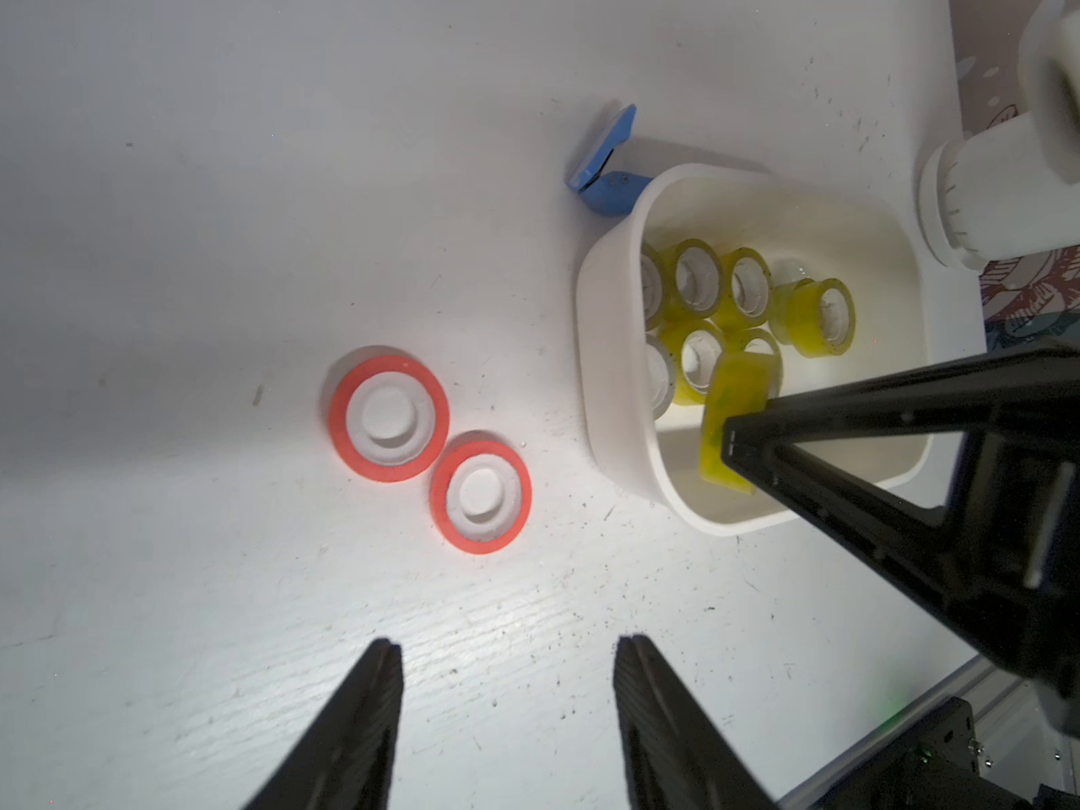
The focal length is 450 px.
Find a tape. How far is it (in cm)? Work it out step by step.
Location: (387, 417)
Edge pixels: (328, 418), (448, 418)
Apparent size = 448 - 328 = 120 px
True size ≈ 5.2 cm
Depth = focal length · true size / apparent size = 450 · 5.2 / 120 = 19.5 cm
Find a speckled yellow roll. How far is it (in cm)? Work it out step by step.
Location: (747, 302)
Edge pixels: (739, 329), (750, 248)
Apparent size = √((750 - 739)² + (329 - 248)²) = 82 px
True size ≈ 5.1 cm
Depth = focal length · true size / apparent size = 450 · 5.1 / 82 = 28.0 cm
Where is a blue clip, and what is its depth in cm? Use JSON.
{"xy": [608, 192], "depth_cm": 25.0}
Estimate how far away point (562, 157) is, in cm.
26.0
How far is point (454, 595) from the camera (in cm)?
22.0
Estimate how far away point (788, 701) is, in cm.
31.6
